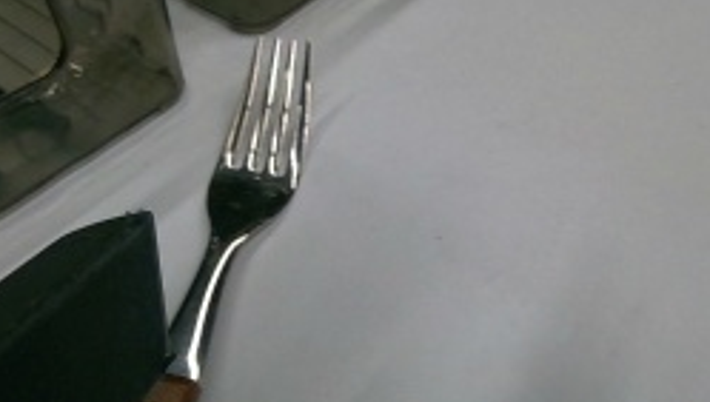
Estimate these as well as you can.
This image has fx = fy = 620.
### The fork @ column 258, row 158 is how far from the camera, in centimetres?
18

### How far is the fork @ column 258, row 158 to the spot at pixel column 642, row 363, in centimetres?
12

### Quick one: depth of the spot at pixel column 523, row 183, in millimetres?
184

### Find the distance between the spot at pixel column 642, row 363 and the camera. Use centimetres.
15

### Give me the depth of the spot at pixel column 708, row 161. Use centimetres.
19

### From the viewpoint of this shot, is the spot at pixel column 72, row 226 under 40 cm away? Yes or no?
Yes.

